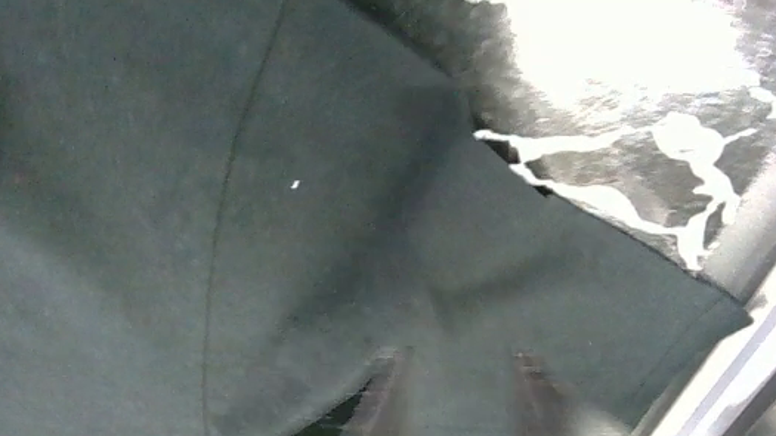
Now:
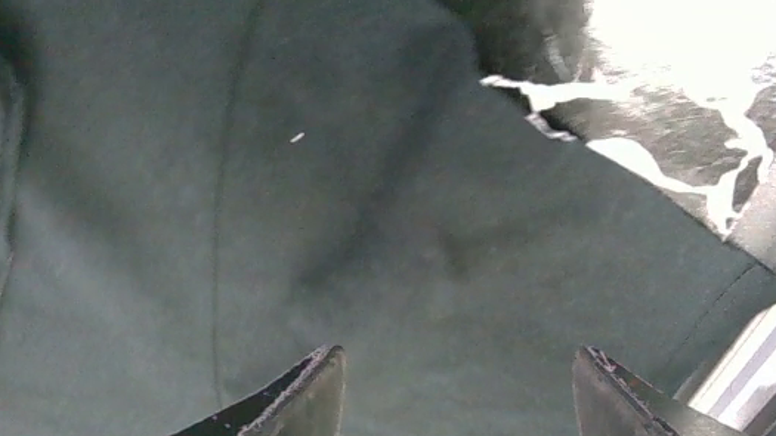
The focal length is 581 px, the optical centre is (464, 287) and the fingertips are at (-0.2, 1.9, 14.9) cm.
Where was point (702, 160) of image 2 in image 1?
[674, 204]
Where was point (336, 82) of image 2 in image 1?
[334, 136]
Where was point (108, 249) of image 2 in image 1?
[97, 293]
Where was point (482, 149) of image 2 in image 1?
[473, 198]
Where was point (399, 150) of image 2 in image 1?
[393, 199]
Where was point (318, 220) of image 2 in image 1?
[311, 264]
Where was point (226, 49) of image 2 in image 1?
[230, 108]
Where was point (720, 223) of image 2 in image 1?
[690, 260]
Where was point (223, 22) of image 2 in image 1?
[228, 84]
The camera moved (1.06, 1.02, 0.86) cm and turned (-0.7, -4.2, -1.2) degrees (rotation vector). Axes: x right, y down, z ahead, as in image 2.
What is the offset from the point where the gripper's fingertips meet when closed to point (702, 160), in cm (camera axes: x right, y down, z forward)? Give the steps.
Match in image 1: (674, 204)
Lens distortion: small
Without the rotation = (674, 204) rotated by (0.7, 4.2, 1.2) degrees = (726, 199)
Disparity in y = 199 - 160 = 39 px
Pixels from centre = 199 - 287 = -88 px
Depth = (focal length * move down - pixels from centre * move ahead) / disparity = (581 * 1.02 - (-88) * 0.86) / 39 = (592.62 - (-75.68)) / 39 = 668.3 / 39 = 17.1 cm
Right of the camera = (x - centre x) * depth / focal length = (702 - 464) * 17.1 / 581 = 7.0 cm
Down from the camera = (y - centre y) * depth / focal length = (160 - 287) * 17.1 / 581 = -3.7 cm
From the fingertips = (right, down, depth) - fingertips = (7.0, -3.7, 17.1) - (-0.2, 1.9, 14.9) = (7.2, -5.6, 2.2) cm
Would the fingertips close on that exact spot? no
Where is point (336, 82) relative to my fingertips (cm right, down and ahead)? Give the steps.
Match in image 1: (334, 136)
Lens distortion: small
Without the rotation = (334, 136) rotated by (0.7, 4.2, 1.2) degrees = (381, 128)
Disparity in y = 128 - 82 = 46 px
Pixels from centre = 128 - 287 = -159 px
Depth = (focal length * move down - pixels from centre * move ahead) / disparity = (581 * 1.02 - (-159) * 0.86) / 46 = (592.62 - (-136.74)) / 46 = 729.36 / 46 = 15.9 cm
Right of the camera = (x - centre x) * depth / focal length = (336 - 464) * 15.9 / 581 = -3.5 cm
Down from the camera = (y - centre y) * depth / focal length = (82 - 287) * 15.9 / 581 = -5.6 cm
From the fingertips = (right, down, depth) - fingertips = (-3.5, -5.6, 15.9) - (-0.2, 1.9, 14.9) = (-3.3, -7.5, 1.0) cm
Would the fingertips close on that exact spot? no
